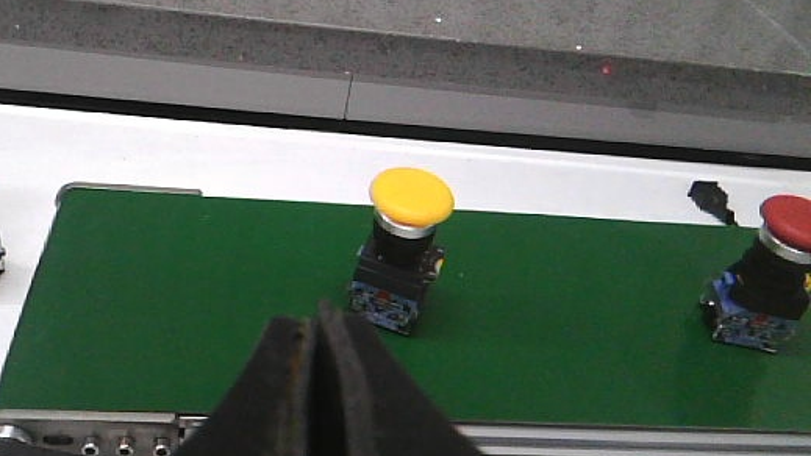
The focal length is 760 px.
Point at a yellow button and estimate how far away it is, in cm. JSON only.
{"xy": [410, 197], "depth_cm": 33.8}
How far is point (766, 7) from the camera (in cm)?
70.8
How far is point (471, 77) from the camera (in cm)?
60.4
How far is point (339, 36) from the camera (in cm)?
58.0
